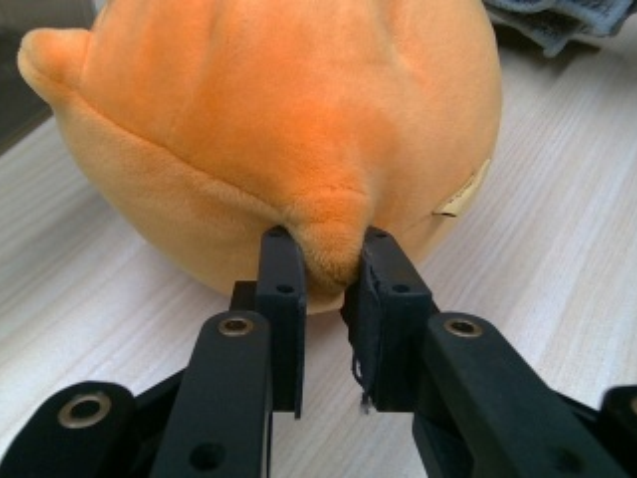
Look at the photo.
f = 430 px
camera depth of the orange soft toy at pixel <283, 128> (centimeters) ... 9.2
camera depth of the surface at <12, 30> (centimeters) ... 27.0
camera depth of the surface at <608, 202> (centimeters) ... 20.4
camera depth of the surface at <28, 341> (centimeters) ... 14.6
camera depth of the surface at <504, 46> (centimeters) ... 28.7
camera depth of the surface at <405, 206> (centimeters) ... 11.1
